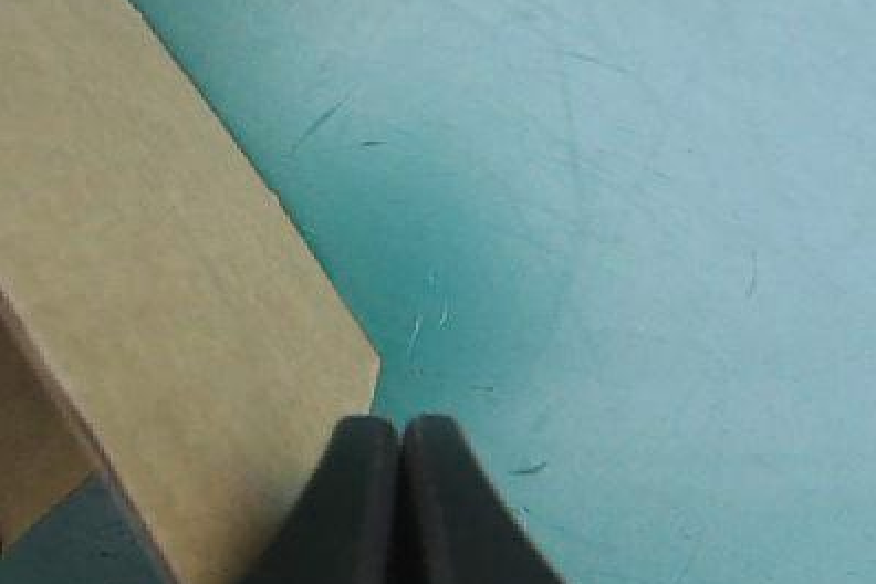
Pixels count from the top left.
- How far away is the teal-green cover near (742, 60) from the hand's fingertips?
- 18.3 centimetres
